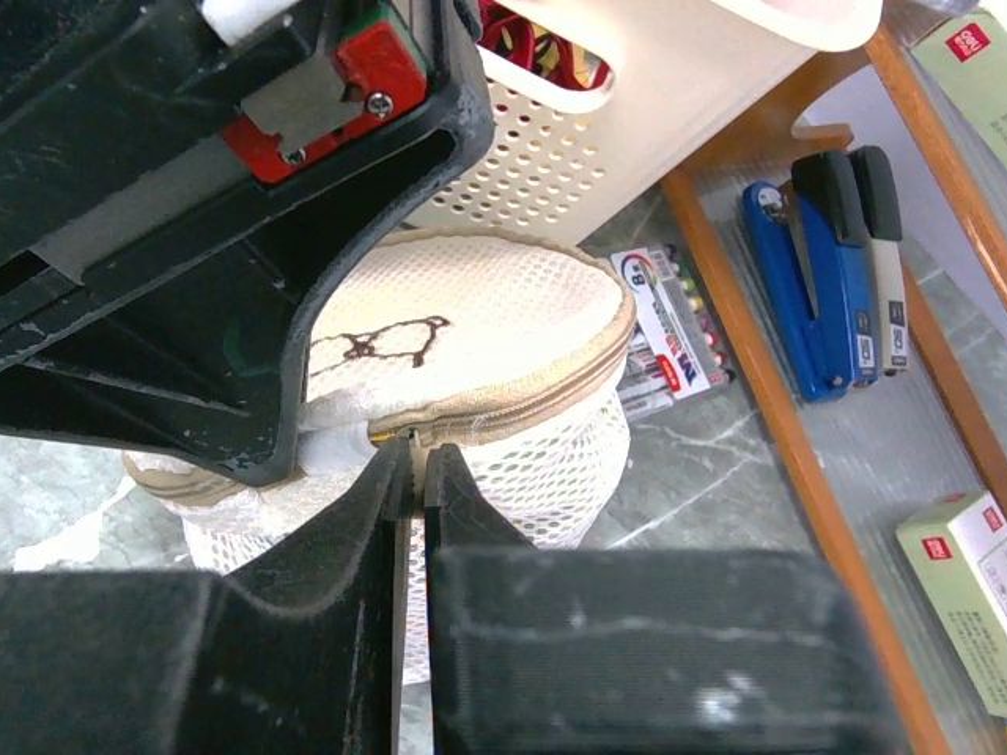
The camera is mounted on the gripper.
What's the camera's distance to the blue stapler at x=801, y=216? In this image, the depth of the blue stapler at x=801, y=216 is roughly 42.4 cm.
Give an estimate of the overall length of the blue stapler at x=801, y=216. The true length of the blue stapler at x=801, y=216, not its pixel size, is 14.1 cm.
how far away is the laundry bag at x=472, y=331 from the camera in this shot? The image puts the laundry bag at x=472, y=331 at a depth of 20.6 cm.
